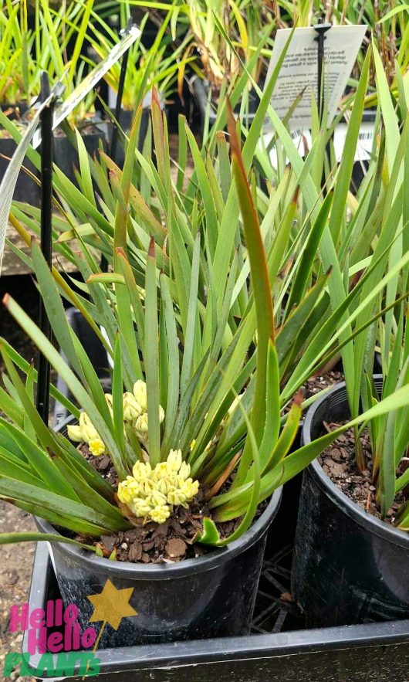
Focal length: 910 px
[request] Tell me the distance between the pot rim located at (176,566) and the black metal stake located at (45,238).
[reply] 20.4 cm
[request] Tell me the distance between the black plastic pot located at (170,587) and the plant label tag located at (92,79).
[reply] 29.8 cm
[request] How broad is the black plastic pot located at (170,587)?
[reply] 15.1 cm
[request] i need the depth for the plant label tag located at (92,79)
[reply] 49.5 cm
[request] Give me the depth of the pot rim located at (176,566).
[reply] 53.3 cm
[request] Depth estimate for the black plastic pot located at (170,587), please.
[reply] 54.7 cm
